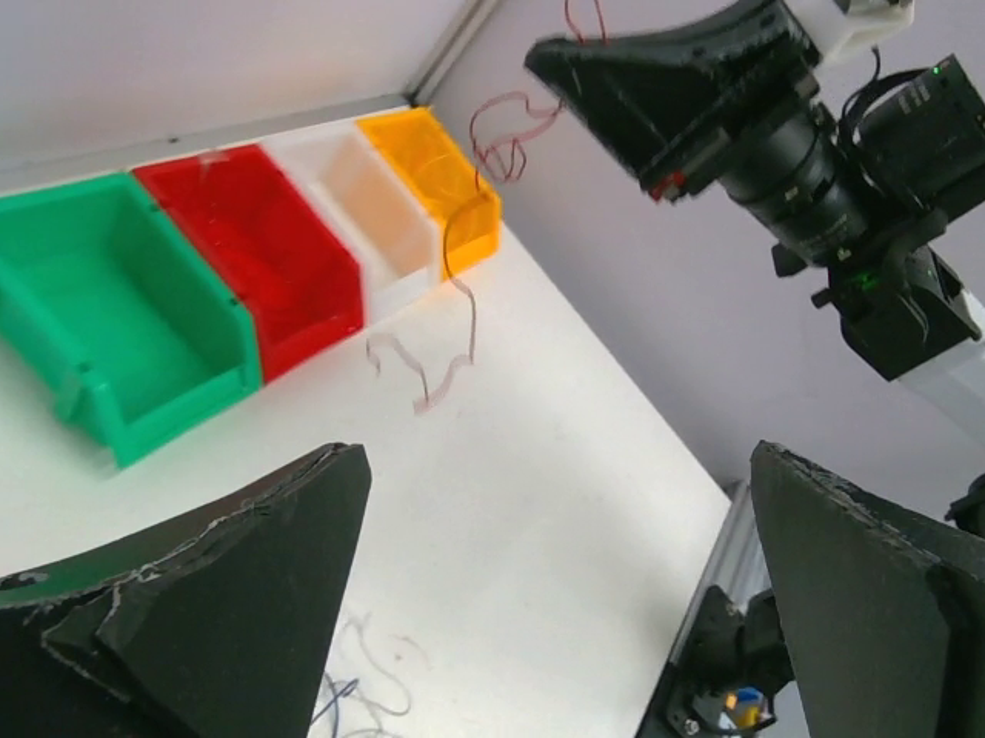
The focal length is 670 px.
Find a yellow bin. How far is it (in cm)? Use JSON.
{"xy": [407, 134], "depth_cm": 74.1}
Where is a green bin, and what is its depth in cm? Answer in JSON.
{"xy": [90, 283], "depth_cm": 49.4}
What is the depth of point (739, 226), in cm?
79.6
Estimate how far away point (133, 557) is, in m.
0.08
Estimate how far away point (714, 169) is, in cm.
33.1
